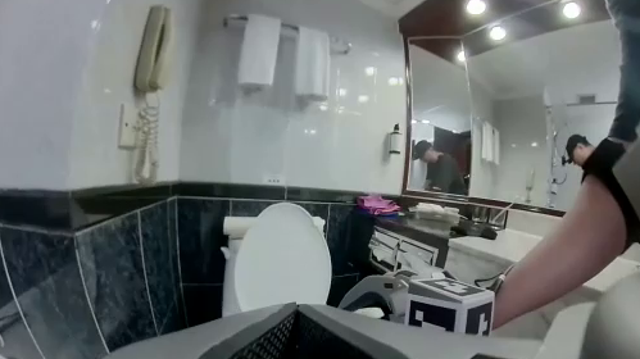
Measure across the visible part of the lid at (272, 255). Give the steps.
Actual size ≈ 33.3 cm
Edge pixels: (236, 259), (328, 250)
Size in pixels = √((328 - 236)² + (259 - 250)²) = 92 px
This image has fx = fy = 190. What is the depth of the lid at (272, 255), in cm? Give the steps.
Distance = focal length · actual size / size in pixels = 190 · 33.3 / 92 = 68.8 cm
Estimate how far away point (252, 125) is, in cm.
77.5
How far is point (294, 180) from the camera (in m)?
0.871
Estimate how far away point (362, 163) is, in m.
0.969
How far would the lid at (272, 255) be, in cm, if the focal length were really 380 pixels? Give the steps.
Distance = focal length · actual size / size in pixels = 380 · 33.3 / 92 = 137.5 cm
